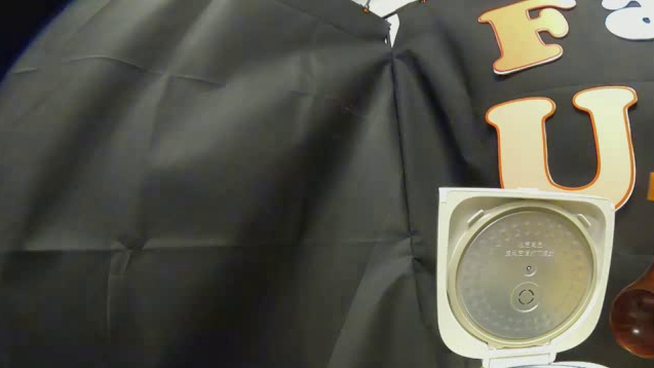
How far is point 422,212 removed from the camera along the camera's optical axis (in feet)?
2.653

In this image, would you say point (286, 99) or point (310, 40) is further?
point (310, 40)

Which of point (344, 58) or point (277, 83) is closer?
point (277, 83)

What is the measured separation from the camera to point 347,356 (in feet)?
2.104

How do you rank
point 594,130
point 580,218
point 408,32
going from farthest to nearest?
point 408,32, point 594,130, point 580,218

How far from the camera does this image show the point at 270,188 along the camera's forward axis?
0.675m

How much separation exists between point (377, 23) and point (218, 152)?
2.988ft

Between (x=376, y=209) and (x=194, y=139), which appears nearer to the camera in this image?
(x=194, y=139)

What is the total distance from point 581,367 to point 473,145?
2.066 feet

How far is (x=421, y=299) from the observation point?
0.731m

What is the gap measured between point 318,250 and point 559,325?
50.6 cm

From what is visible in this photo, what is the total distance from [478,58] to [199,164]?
741 millimetres

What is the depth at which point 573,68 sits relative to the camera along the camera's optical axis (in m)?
0.541

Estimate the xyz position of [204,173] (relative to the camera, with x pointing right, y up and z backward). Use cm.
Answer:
(-23.5, 3.5, -60.4)

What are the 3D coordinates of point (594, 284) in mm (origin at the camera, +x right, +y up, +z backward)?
(344, -135, -302)

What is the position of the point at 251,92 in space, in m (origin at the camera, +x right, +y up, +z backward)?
(-0.184, 0.240, -0.718)

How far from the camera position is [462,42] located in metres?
0.852

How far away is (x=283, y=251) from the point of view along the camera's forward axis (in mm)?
657

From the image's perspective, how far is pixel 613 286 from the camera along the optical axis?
0.400 m

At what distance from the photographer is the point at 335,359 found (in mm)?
637

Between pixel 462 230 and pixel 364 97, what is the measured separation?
690mm

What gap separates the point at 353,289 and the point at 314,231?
0.175m

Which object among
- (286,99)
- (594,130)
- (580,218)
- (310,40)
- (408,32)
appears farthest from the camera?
(408,32)
